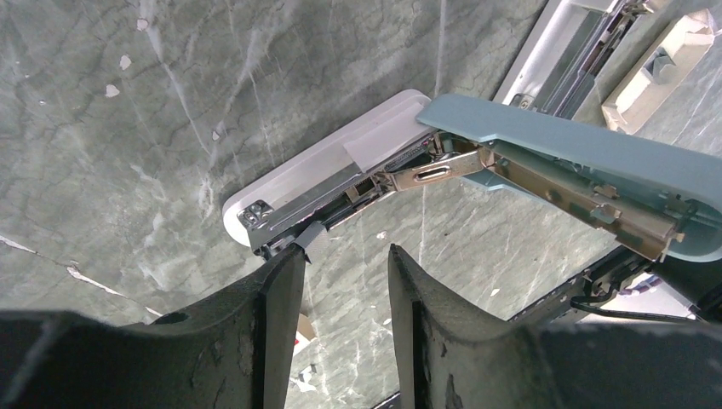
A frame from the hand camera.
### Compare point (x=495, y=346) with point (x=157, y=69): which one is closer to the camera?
Point (x=495, y=346).

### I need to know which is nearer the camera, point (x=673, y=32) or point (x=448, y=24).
Point (x=448, y=24).

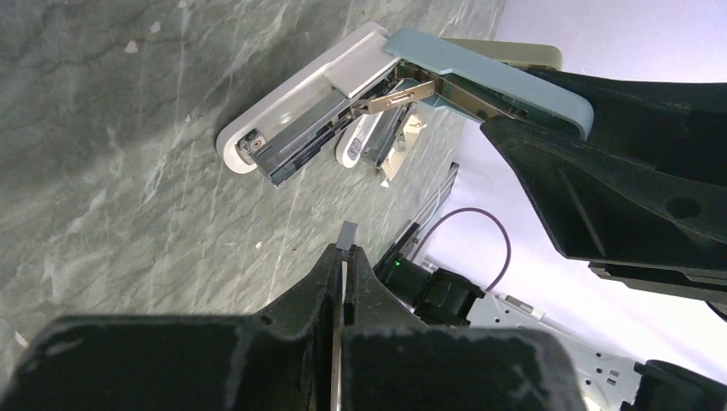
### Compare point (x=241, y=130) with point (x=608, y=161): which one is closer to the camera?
Point (x=608, y=161).

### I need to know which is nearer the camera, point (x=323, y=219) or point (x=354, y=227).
Point (x=354, y=227).

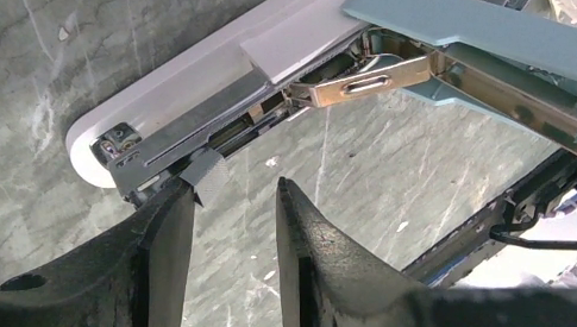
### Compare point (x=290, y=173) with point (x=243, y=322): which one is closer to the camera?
Point (x=290, y=173).

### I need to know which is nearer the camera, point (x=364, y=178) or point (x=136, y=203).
Point (x=136, y=203).

